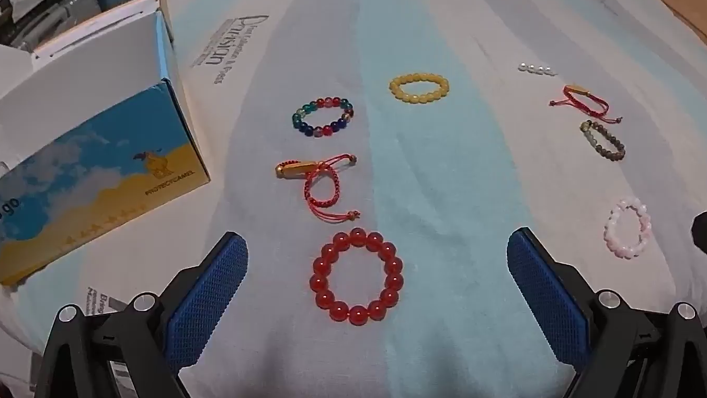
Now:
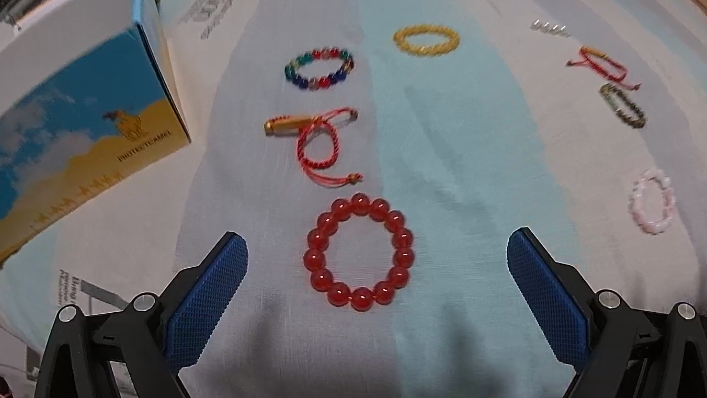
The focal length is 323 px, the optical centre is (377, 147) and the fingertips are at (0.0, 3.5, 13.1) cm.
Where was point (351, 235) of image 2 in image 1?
[350, 262]
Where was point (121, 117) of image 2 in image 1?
[149, 158]
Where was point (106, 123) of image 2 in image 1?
[136, 163]
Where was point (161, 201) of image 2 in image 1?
[185, 230]
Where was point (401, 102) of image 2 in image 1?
[394, 147]
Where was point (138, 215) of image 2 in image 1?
[164, 242]
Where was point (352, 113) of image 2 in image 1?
[351, 158]
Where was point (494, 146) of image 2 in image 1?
[475, 185]
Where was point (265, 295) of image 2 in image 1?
[275, 313]
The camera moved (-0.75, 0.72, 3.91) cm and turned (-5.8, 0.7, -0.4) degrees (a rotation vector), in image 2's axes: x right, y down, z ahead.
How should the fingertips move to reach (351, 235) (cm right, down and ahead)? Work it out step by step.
Match in image 1: (350, 262)
Lens distortion: small
With the camera's turn undone = (350, 262) rotated by (5.8, -0.7, 0.4) degrees = (346, 226)
Parallax in y = 226 - 235 = -9 px, too small to triangulate
Depth by eye: about 20.1 cm
Right of the camera: about -1.6 cm
Down from the camera: about 5.7 cm
Offset = (right, down, depth) - fingertips = (-1.6, 5.7, 20.1) - (0.0, 3.5, 13.1) = (-1.6, 2.2, 7.0) cm
Between the fingers? no
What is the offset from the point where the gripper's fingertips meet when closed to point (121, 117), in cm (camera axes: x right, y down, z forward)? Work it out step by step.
Match in image 1: (149, 158)
Lens distortion: too large to triangulate
Depth by eye: about 17.9 cm
Right of the camera: about -18.7 cm
Down from the camera: about -2.1 cm
Offset = (right, down, depth) - fingertips = (-18.7, -2.1, 17.9) - (0.0, 3.5, 13.1) = (-18.7, -5.6, 4.8) cm
Between the fingers? no
